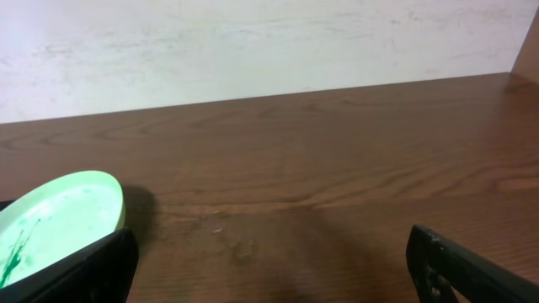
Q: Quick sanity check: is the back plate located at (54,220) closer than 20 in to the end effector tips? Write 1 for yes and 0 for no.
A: 1
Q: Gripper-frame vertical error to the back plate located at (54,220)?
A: down: 5.2 in
